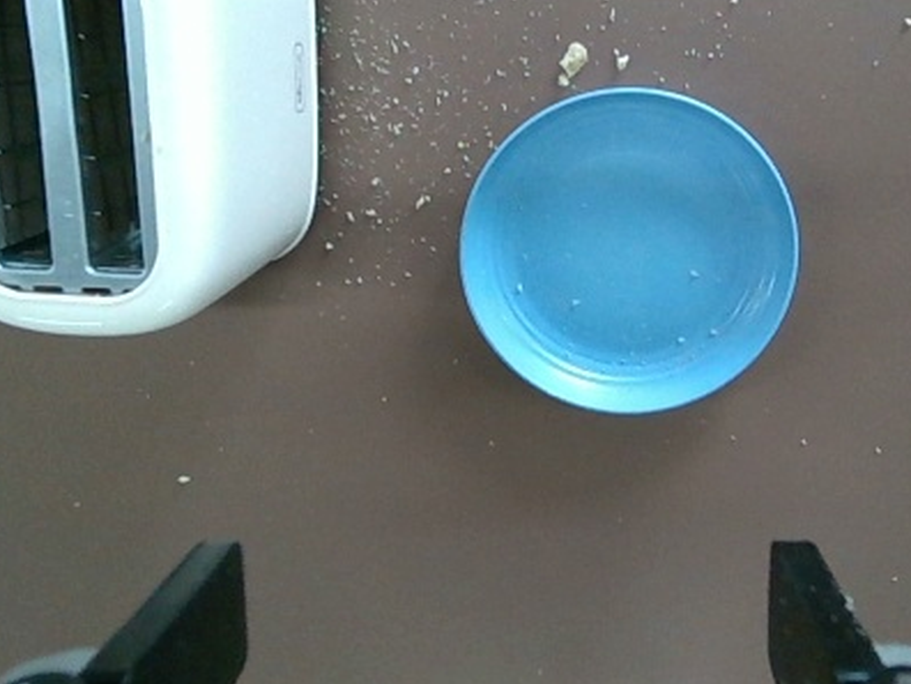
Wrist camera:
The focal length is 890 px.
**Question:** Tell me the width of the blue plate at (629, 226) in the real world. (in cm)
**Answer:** Around 19.7 centimeters, I'd say.

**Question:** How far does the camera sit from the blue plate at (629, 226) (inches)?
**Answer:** Looks like 21.2 inches.

